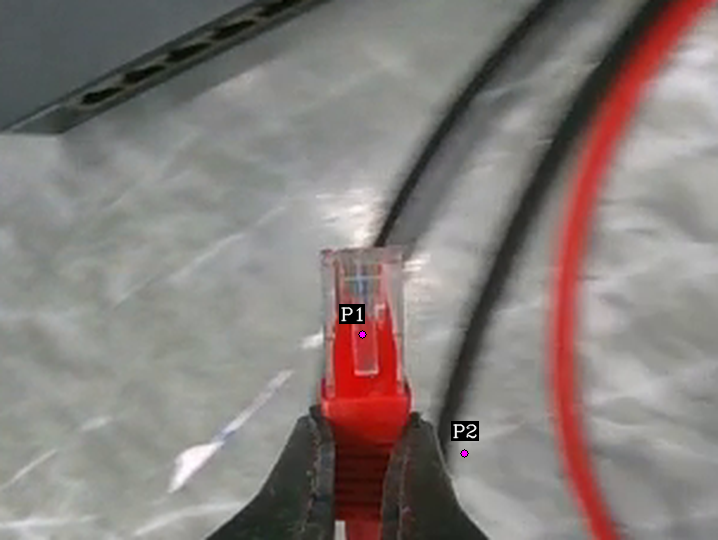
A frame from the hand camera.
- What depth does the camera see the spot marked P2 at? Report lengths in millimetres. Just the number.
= 250
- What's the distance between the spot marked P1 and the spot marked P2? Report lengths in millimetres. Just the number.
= 125
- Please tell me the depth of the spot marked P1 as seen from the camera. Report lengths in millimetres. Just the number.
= 135
